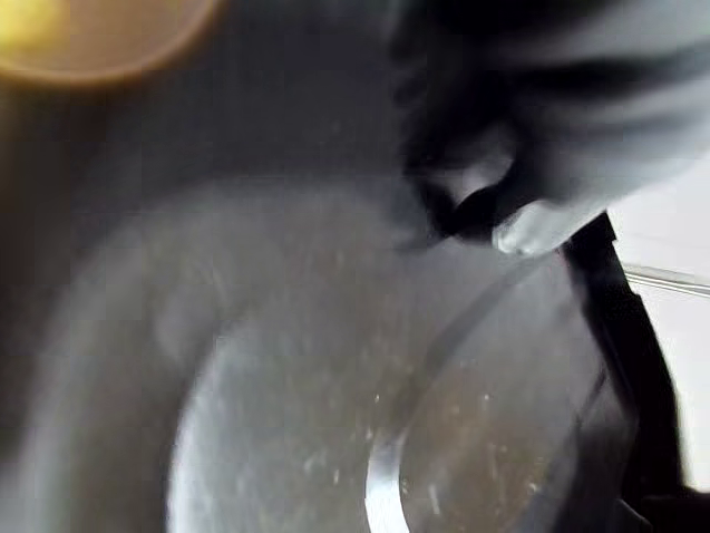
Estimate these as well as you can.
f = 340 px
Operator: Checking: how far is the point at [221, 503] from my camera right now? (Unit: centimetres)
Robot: 6.6
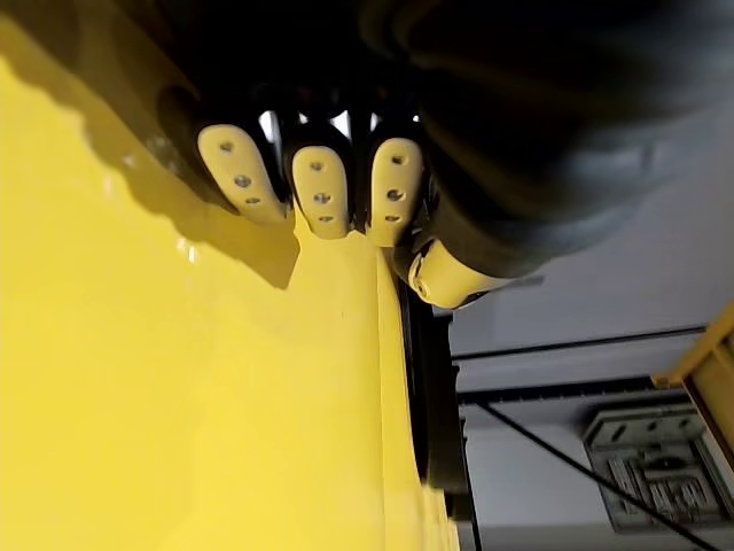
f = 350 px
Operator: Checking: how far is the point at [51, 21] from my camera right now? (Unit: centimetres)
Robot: 5.7
